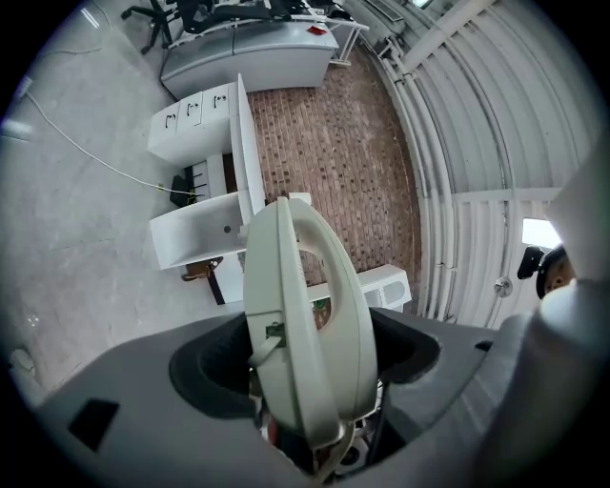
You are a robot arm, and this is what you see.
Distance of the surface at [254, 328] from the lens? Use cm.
7.6 centimetres
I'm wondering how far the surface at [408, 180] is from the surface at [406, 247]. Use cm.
81.4 centimetres
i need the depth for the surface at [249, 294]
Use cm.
9.0 centimetres
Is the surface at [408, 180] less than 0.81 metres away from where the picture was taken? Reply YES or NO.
NO
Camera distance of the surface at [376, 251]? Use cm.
149.3 centimetres
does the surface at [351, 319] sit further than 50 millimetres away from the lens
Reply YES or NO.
YES
